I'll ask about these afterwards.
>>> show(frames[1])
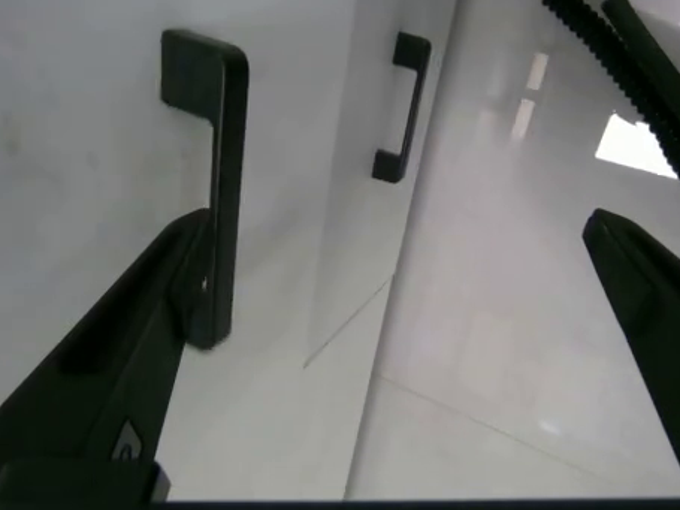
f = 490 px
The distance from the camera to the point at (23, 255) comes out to fifteen centimetres.
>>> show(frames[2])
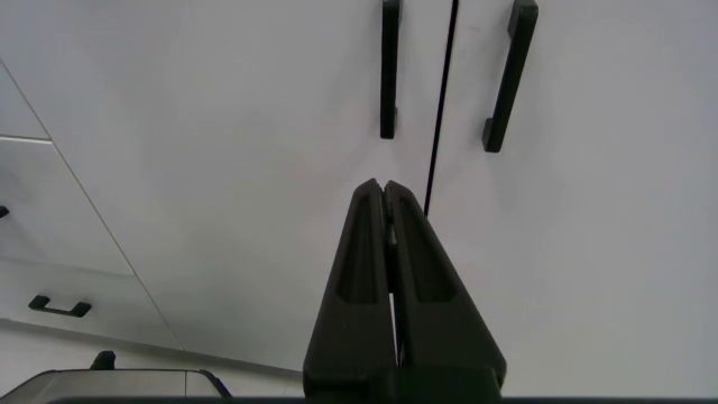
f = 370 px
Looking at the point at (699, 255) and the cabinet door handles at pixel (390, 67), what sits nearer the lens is the cabinet door handles at pixel (390, 67).
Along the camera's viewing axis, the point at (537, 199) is thirty-three centimetres out.
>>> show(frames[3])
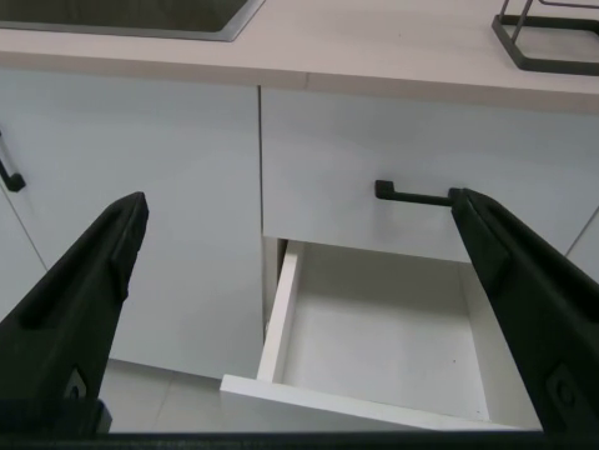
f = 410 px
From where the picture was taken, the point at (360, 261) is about seventy-five centimetres away.
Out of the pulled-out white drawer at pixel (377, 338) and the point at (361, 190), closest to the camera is the point at (361, 190).
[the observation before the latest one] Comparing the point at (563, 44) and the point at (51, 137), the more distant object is the point at (51, 137).
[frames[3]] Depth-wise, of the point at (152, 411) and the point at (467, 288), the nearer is the point at (467, 288).
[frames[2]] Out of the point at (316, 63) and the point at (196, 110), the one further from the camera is the point at (196, 110).
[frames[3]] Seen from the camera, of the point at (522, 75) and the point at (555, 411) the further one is the point at (522, 75).
